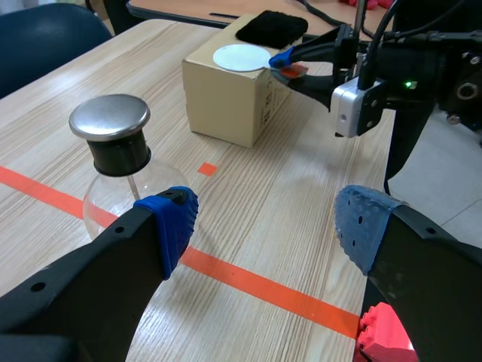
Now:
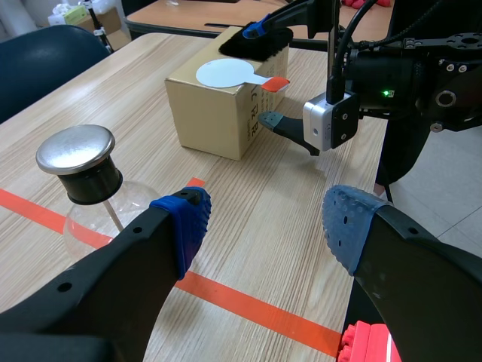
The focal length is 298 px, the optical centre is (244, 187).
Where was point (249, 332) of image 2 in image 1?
[269, 314]
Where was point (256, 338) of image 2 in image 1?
[276, 320]
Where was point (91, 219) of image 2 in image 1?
[117, 193]
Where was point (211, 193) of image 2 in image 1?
[223, 178]
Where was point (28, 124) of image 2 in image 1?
[28, 103]
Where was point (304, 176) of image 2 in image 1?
[316, 166]
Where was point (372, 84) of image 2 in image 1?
[396, 74]
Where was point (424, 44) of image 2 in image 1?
[448, 37]
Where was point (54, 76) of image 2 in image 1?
[54, 56]
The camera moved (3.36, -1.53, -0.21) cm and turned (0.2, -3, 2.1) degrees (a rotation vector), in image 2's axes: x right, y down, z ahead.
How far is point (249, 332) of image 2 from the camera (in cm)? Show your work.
In image 1: (269, 314)
Lens distortion: small
With the camera's turn undone = (269, 314) rotated by (-0.2, 3, -2.1) degrees = (290, 315)
Shift in x = 290 - 249 = 41 px
Pixels from centre = 290 - 244 = 46 px
Depth = (focal length * move right - pixels from centre * move ahead) / shift = (298 * 3.36 - 46 * (-0.21)) / 41 = (1001.28 - (-9.66)) / 41 = 1010.94 / 41 = 24.7 cm
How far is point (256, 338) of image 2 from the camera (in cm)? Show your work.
In image 1: (276, 320)
Lens distortion: small
With the camera's turn undone = (276, 320) rotated by (-0.2, 3, -2.1) degrees = (297, 321)
Shift in x = 297 - 256 = 41 px
Pixels from centre = 297 - 244 = 53 px
Depth = (focal length * move right - pixels from centre * move ahead) / shift = (298 * 3.36 - 53 * (-0.21)) / 41 = (1001.28 - (-11.13)) / 41 = 1012.41 / 41 = 24.7 cm
